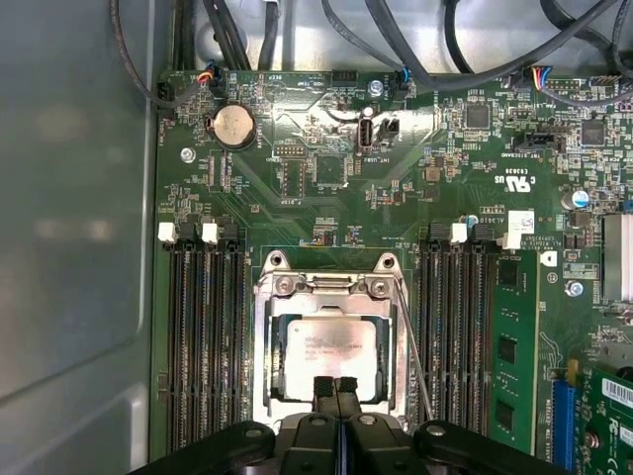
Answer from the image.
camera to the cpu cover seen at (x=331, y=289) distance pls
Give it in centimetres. 19.1 centimetres.
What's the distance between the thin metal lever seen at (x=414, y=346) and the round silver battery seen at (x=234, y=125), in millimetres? 140 millimetres.
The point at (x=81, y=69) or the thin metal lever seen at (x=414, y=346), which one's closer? The point at (x=81, y=69).
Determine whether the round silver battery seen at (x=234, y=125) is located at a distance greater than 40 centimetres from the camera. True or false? False.
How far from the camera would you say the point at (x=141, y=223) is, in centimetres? 19.1 centimetres.
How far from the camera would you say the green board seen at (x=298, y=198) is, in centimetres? 19.8 centimetres.
